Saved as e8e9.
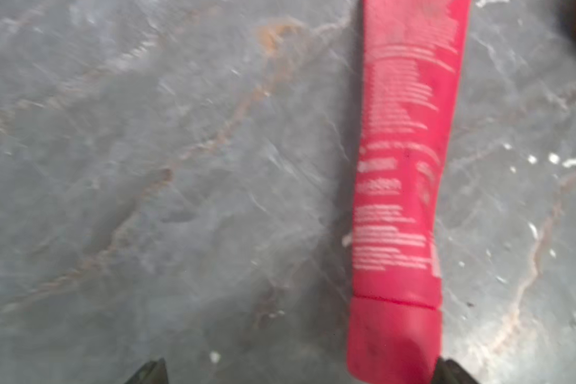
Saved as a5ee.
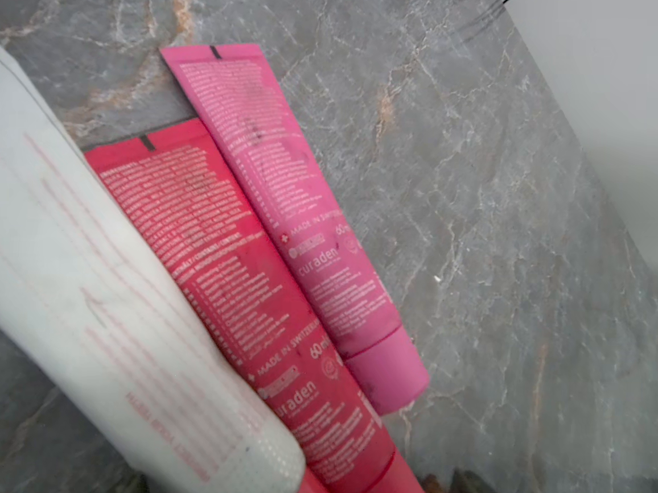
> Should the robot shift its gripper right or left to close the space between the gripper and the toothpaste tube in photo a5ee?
left
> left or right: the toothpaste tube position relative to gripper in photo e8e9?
right
